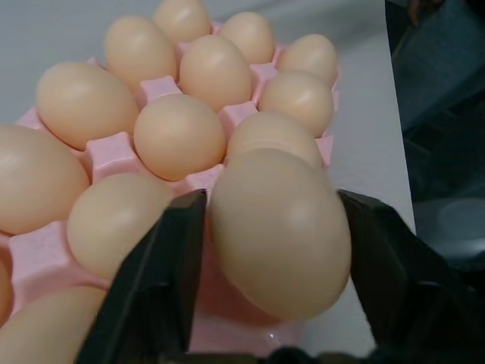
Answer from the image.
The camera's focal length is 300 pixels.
width of the egg at pixel 85,105	38 millimeters
the egg at pixel 85,105 depth estimate	121 millimeters
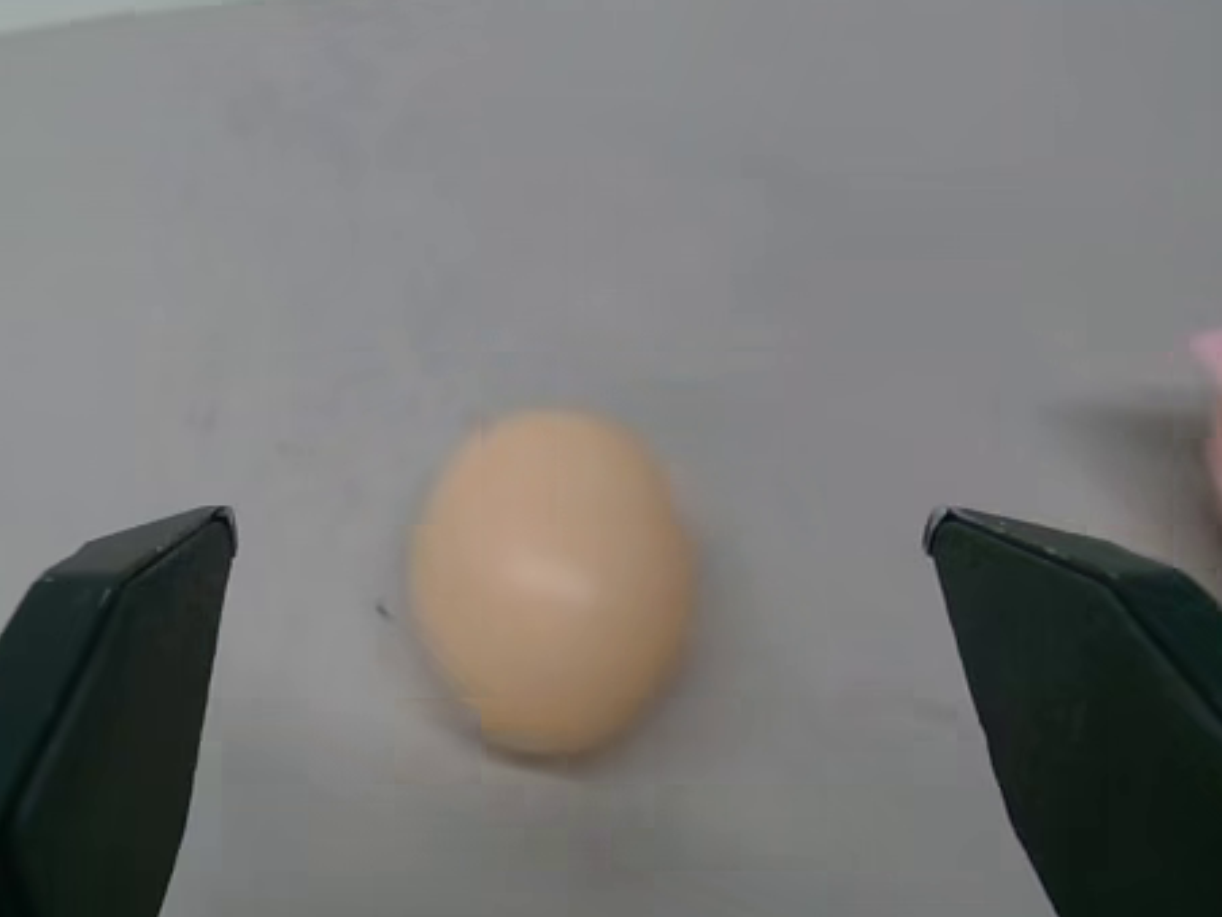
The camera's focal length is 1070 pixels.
the egg at pixel 550,550 depth estimate	135 millimeters
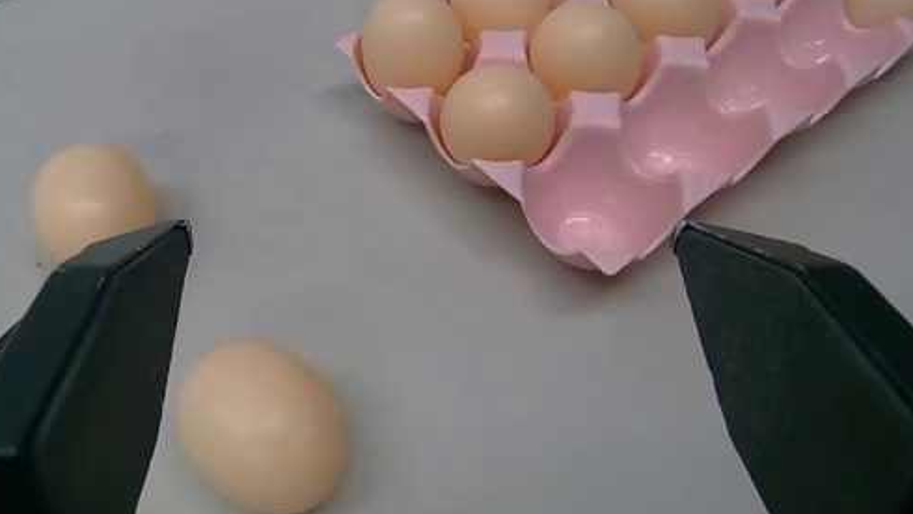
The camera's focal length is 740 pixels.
the egg at pixel 261,421 depth estimate	169 millimeters
